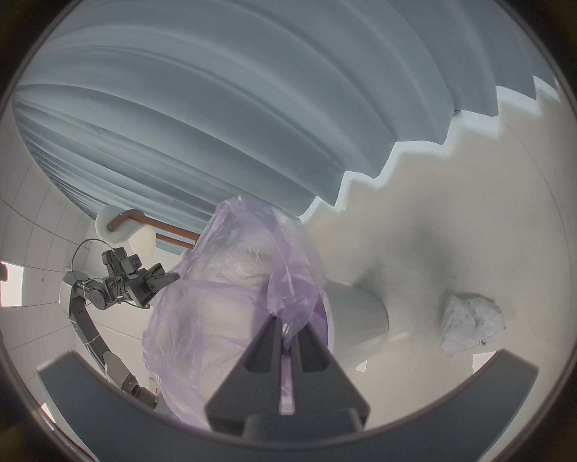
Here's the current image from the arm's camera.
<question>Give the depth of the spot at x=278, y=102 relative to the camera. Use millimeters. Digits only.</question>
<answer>302</answer>
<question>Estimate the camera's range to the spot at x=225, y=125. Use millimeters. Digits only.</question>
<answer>335</answer>
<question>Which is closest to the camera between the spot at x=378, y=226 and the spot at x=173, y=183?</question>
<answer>spot at x=378, y=226</answer>
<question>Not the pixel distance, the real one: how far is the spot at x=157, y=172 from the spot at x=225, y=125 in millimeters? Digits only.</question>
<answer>458</answer>
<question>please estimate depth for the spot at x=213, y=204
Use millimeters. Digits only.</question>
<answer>700</answer>
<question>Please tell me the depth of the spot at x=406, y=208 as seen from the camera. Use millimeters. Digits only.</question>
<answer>333</answer>
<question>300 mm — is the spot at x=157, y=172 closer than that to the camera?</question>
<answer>No.</answer>
